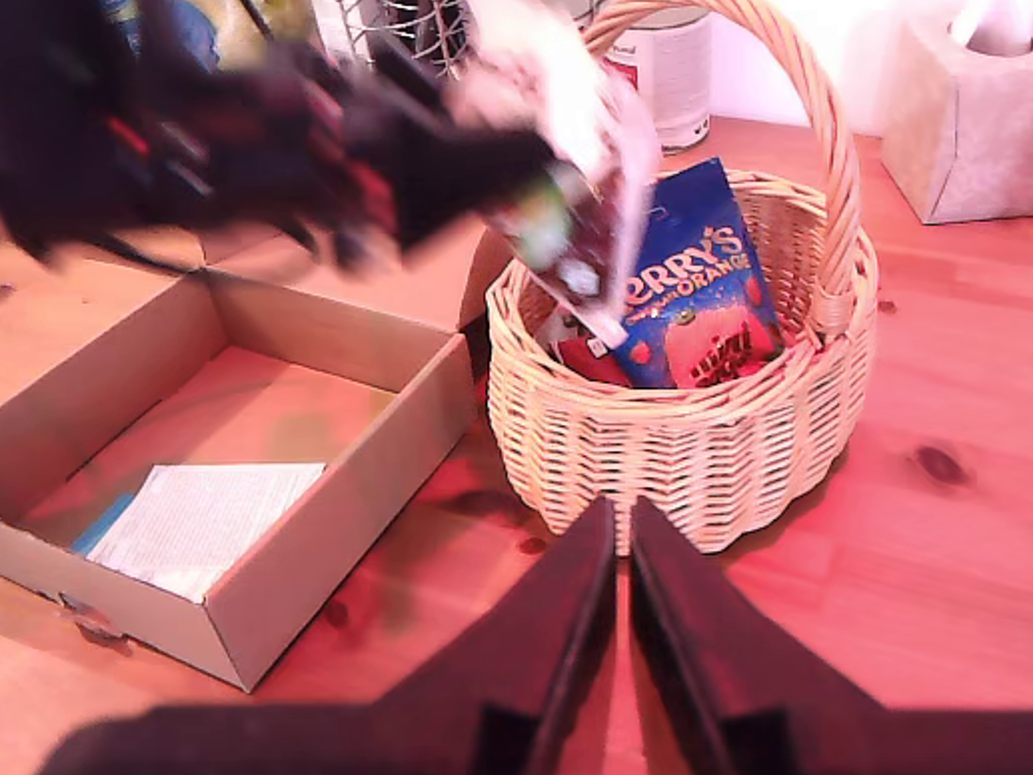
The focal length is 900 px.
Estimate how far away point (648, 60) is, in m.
0.762
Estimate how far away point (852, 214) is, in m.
0.373
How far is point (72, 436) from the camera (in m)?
0.541
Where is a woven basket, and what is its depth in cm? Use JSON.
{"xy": [724, 454], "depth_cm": 40.6}
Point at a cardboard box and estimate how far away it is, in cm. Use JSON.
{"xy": [222, 368], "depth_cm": 60.7}
